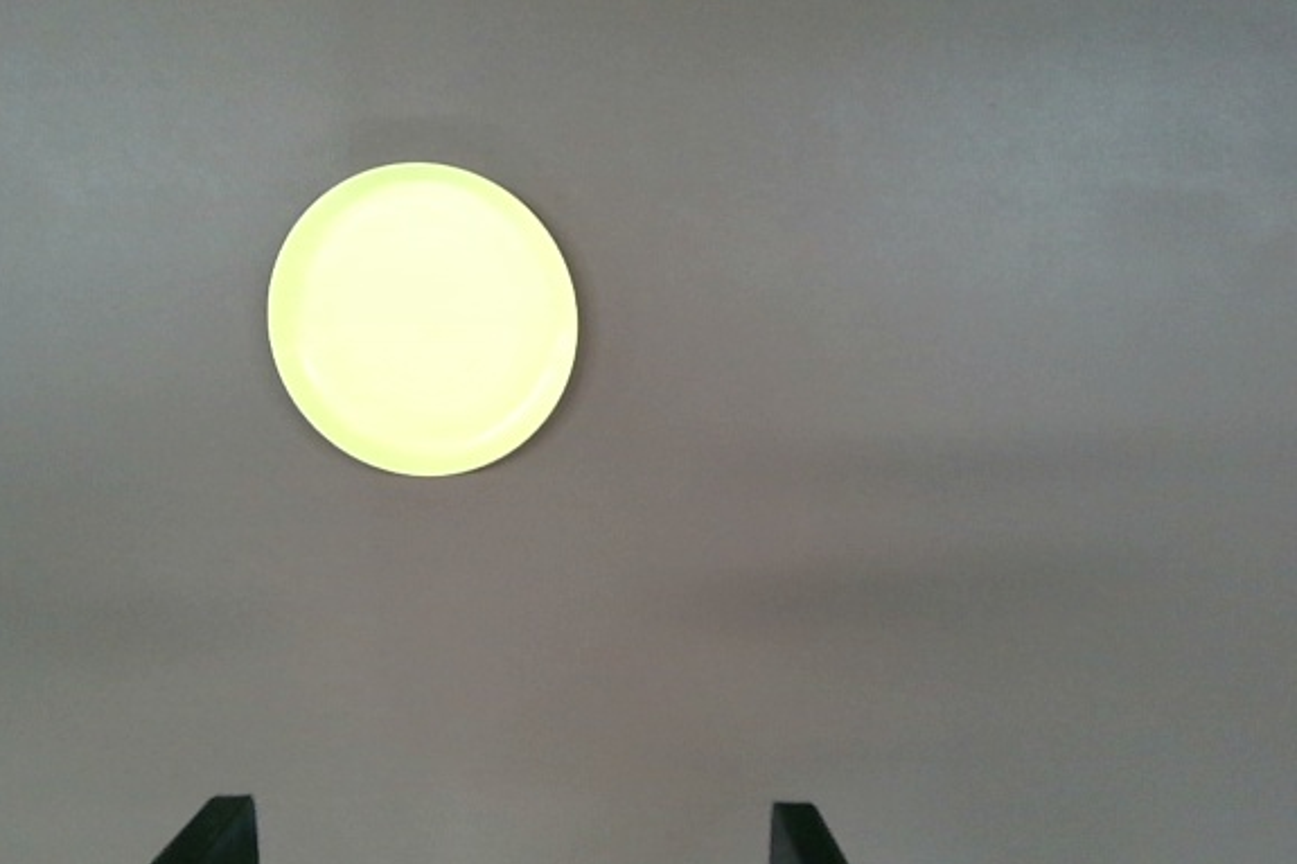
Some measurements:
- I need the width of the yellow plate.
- I'd estimate 18.5 cm.
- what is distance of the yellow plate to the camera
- It's about 53.2 cm away.
